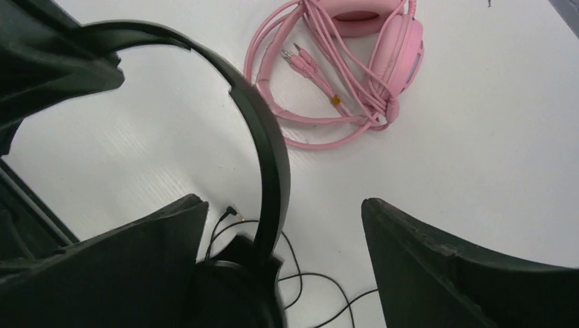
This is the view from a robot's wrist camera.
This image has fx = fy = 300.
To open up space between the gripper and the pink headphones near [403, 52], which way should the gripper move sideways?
left
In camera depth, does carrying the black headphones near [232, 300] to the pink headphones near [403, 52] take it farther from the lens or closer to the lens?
farther
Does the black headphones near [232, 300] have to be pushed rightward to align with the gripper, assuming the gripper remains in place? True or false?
True
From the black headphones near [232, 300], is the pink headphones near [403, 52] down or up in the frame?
up
